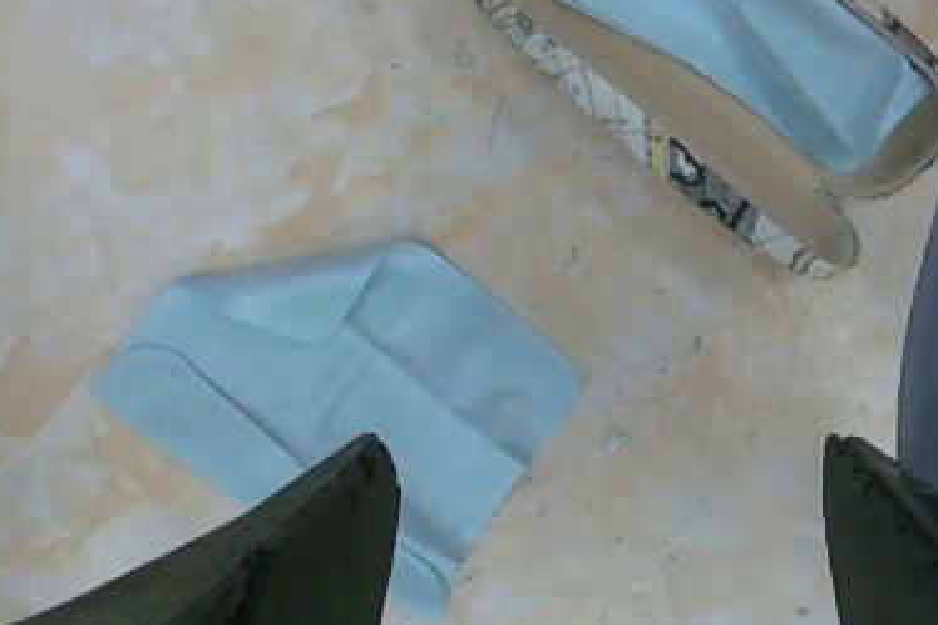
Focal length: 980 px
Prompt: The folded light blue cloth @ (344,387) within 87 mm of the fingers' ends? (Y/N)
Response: N.

